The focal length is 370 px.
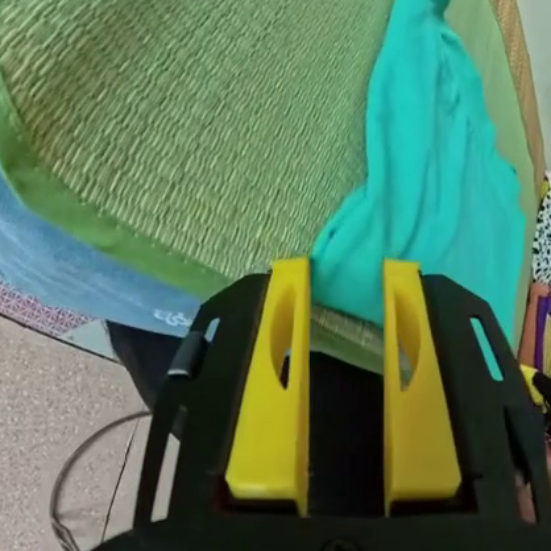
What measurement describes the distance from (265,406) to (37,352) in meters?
0.741

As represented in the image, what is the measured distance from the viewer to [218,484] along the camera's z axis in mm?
64

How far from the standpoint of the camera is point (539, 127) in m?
1.016

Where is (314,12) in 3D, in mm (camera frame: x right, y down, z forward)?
(20, -182, 220)

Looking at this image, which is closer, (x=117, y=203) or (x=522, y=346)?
(x=117, y=203)

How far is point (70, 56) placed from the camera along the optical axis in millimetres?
115

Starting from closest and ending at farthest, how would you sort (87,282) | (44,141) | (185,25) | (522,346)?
(44,141) < (185,25) < (87,282) < (522,346)

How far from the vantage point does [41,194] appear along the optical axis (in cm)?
12.0

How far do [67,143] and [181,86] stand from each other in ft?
0.200

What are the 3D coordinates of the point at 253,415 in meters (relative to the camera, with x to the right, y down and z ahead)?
(-0.005, 0.030, 0.076)

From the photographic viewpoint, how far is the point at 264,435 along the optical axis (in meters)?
0.072

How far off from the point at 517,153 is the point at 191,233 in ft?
2.821

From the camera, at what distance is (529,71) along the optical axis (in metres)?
0.843

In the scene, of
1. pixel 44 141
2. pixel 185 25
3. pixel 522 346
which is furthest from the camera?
pixel 522 346

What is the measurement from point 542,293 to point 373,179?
1050 mm

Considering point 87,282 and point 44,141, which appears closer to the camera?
point 44,141

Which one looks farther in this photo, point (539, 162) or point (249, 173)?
point (539, 162)

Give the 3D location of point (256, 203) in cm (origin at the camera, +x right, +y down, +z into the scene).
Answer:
(-1.1, -3.8, 19.9)

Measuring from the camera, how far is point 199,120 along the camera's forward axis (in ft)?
0.553

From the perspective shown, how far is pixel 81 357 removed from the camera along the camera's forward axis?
2.320ft

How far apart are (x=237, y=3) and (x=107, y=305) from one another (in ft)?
0.657

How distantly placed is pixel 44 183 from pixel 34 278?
12.6cm

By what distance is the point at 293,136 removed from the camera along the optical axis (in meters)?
0.215
